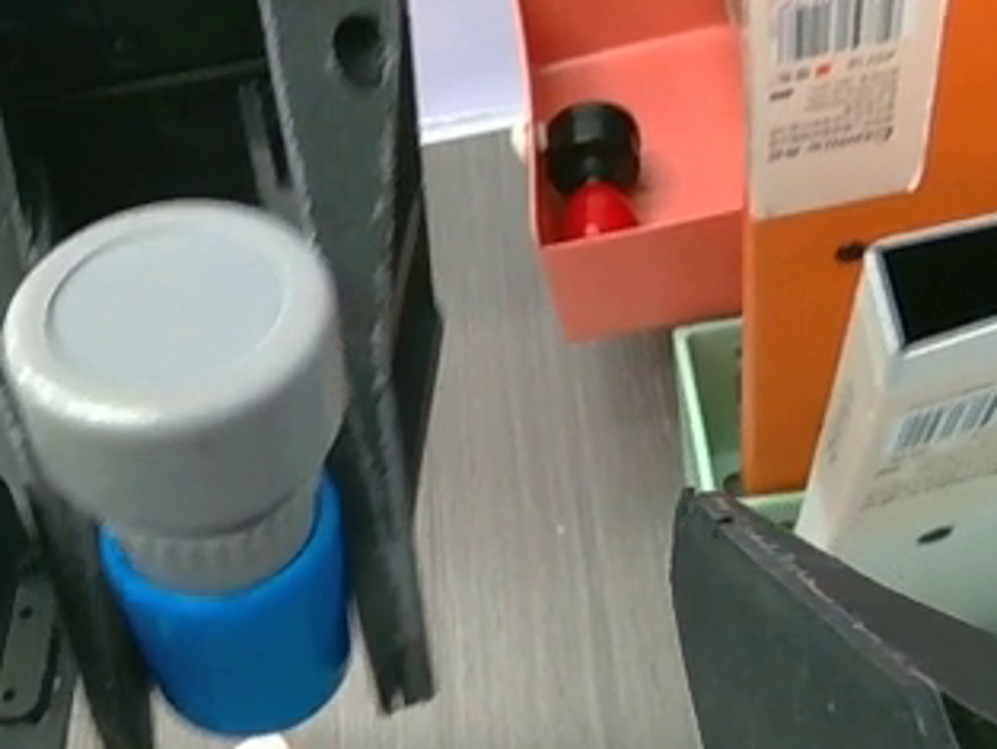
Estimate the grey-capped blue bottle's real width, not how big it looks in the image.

26 millimeters

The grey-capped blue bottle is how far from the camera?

117 millimeters

